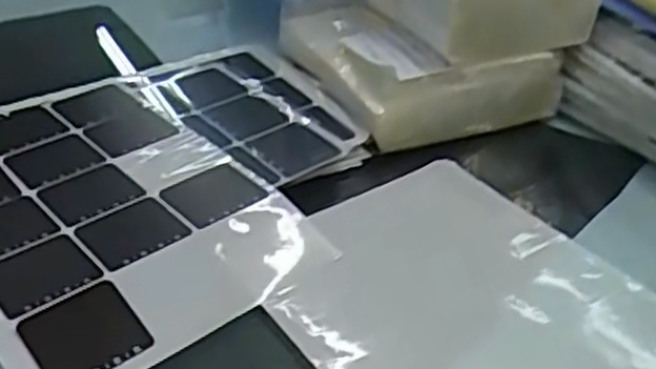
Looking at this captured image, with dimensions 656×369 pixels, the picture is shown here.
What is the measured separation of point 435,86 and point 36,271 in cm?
29.0

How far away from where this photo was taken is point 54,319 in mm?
408

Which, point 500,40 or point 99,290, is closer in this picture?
point 99,290

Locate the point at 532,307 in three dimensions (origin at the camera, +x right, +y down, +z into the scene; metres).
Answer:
(0.113, 0.068, 0.428)

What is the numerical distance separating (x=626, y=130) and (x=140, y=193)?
34.4cm

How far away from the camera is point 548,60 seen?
0.572 metres

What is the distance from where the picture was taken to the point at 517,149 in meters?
0.612

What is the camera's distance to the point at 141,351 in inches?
15.66

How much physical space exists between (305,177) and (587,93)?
0.803ft

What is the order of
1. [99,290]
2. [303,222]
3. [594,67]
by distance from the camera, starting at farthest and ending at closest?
[594,67] → [303,222] → [99,290]

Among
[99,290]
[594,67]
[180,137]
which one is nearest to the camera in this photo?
[99,290]

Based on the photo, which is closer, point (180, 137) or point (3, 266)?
point (3, 266)

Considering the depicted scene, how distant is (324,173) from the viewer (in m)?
0.525

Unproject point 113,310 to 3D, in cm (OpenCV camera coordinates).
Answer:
(-11.6, 6.8, 41.5)

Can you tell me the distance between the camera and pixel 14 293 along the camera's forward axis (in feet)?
1.351

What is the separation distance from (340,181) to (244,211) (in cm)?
8.8

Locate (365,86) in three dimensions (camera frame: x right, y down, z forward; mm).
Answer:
(27, -71, 553)

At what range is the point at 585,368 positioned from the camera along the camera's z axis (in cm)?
39.4

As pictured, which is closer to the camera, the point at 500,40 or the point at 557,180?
the point at 500,40

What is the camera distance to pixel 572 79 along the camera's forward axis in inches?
23.38

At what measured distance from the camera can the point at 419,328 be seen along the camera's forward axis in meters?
0.421

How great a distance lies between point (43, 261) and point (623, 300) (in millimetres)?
330

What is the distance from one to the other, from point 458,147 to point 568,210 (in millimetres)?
140
